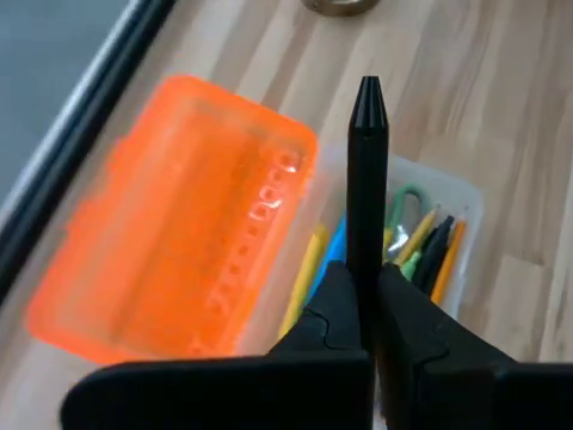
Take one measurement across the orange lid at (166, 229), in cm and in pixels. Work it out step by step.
Actual span: about 15.3 cm
Opposite edges: (88, 193), (267, 276)
Apparent span = sqrt((267 - 88)^2 + (276 - 193)^2) = 197 px
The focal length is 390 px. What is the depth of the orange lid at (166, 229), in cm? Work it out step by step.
Distance from the camera = focal length * actual span / apparent span = 390 * 15.3 / 197 = 30.3 cm
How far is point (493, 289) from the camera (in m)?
0.311
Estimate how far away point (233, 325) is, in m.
0.291
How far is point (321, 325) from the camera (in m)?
0.070
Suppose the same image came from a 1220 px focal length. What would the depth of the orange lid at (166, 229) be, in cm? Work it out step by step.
Distance from the camera = focal length * actual span / apparent span = 1220 * 15.3 / 197 = 94.8 cm
